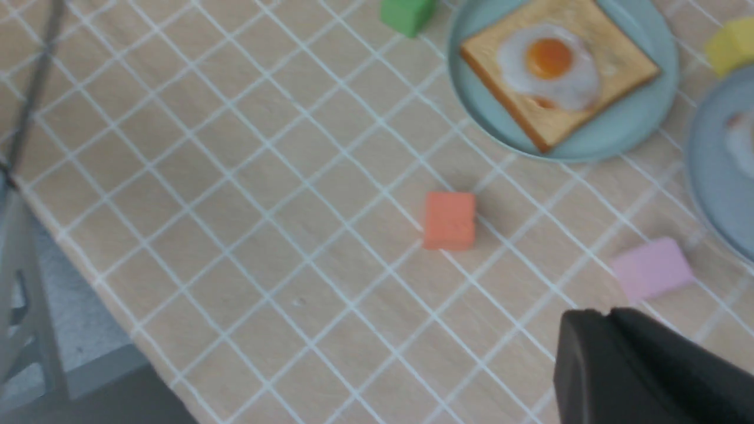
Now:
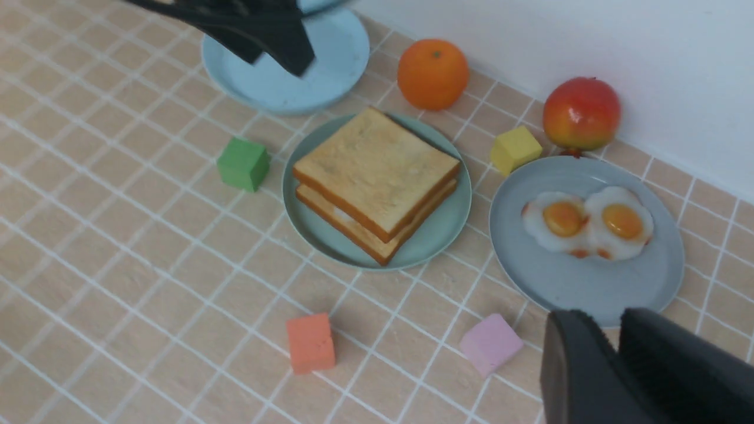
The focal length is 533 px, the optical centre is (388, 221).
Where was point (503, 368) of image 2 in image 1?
[657, 298]
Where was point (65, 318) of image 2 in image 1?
[197, 135]
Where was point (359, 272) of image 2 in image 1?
[513, 154]
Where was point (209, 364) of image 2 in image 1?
[336, 216]
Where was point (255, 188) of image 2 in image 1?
[414, 34]
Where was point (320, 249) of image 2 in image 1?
[474, 119]
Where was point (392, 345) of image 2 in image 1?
[532, 242]
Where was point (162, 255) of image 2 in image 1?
[303, 90]
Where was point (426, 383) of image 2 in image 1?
[561, 291]
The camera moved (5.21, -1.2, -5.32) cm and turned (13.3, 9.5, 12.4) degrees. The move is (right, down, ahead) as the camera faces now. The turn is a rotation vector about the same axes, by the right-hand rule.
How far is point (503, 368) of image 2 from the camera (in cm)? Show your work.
Match in image 1: (657, 298)
Lens distortion: small
Corrected for the turn = (657, 298) rotated by (-13.3, -9.5, -12.4) degrees = (587, 369)
Disparity in x = 587 − 503 = 84 px
Pixels from centre = 587 − 388 = 199 px
Depth = (focal length × move right − pixels from centre × move ahead) ÷ disparity = (533 × 5.21 − 199 × (-5.32)) ÷ 84 = (2776.93 − (-1058.68)) ÷ 84 = 3835.61 ÷ 84 = 45.7 cm
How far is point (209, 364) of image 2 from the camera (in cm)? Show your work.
Match in image 1: (336, 216)
Lens distortion: small
Corrected for the turn = (336, 216) rotated by (-13.3, -9.5, -12.4) degrees = (256, 365)
Disparity in x = 256 − 209 = 47 px
Pixels from centre = 256 − 388 = -132 px
Depth = (focal length × move right − pixels from centre × move ahead) ÷ disparity = (533 × 5.21 − (-132) × (-5.32)) ÷ 47 = (2776.93 − 702.24) ÷ 47 = 2074.69 ÷ 47 = 44.1 cm
